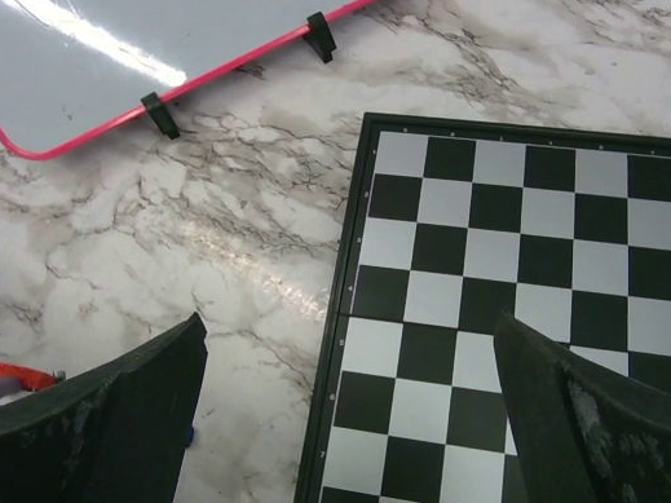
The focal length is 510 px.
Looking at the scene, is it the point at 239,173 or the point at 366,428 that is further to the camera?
the point at 239,173

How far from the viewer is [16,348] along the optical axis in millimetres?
391

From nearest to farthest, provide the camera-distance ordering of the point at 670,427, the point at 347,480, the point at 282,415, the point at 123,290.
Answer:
1. the point at 670,427
2. the point at 347,480
3. the point at 282,415
4. the point at 123,290

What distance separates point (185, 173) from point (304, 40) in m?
0.157

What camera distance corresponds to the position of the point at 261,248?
1.273 ft

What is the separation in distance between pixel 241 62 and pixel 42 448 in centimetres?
38.3

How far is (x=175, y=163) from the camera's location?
42.5 centimetres

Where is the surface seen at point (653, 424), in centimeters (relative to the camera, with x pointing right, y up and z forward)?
(4.5, -2.5, 6.8)

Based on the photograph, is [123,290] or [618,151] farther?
[123,290]

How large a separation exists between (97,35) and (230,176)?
14.0 cm

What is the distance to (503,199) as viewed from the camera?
350 mm

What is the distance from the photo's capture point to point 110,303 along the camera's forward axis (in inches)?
15.41

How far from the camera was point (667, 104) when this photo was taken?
1.247 ft

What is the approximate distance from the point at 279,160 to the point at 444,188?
0.135 m

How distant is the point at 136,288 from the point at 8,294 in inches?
4.12

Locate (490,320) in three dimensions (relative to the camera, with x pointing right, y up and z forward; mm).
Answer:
(101, -45, 323)

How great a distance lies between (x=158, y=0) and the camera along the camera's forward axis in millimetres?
395

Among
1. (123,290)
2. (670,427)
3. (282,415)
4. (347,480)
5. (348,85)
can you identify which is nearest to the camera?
(670,427)

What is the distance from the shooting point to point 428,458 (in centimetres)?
30.1

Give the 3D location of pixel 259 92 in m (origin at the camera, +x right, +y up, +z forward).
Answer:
(-0.064, 0.134, 0.438)

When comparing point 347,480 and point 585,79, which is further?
point 585,79

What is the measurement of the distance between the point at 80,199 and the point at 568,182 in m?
0.379

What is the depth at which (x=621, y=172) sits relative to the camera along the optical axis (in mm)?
344
